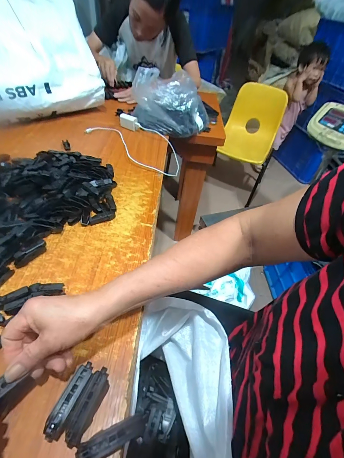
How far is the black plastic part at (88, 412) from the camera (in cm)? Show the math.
Endpoints: (106, 368), (67, 445)
Real size ~ 10.0 cm
Size in pixels = sqrt((106 - 67)**2 + (445 - 368)**2) = 86 px
Focal length ~ 240 px
Depth = focal length * real size / size in pixels = 240 * 10.0 / 86 = 27.9 cm
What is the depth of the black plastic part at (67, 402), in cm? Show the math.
Endpoints: (87, 362), (48, 441)
Real size ~ 10.4 cm
Size in pixels = sqrt((87 - 48)**2 + (441 - 362)**2) = 88 px
Depth = focal length * real size / size in pixels = 240 * 10.4 / 88 = 28.4 cm
